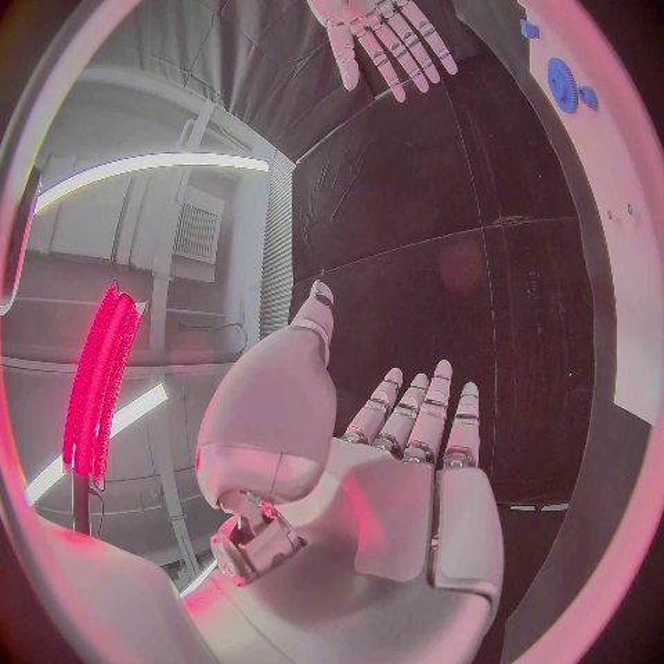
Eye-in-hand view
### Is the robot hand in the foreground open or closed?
The hand is open, with its fingers extended and nothing in its grasp.

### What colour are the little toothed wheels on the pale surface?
They are blue.

### I want to know how far the point at <466, 234> is from the camera. Give it in cm. Reply in plain English.
51.6 cm from the camera.

### Checking: how far is the vent grille at <198, 228> from my camera right now? Give it in cm. Reply in plain English.
It's about 161.3 cm away.

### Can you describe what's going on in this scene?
A fisheye view shows a pale robotic hand in the foreground, with a second robotic hand reaching in from the top. Dark sheeting fills the middle, a pale surface with a few small parts is on the right, and bright strip lights and a glowing upright light are on the left.

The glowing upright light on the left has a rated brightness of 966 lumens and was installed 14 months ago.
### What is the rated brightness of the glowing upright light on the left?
Its rated brightness is 966 lumens.

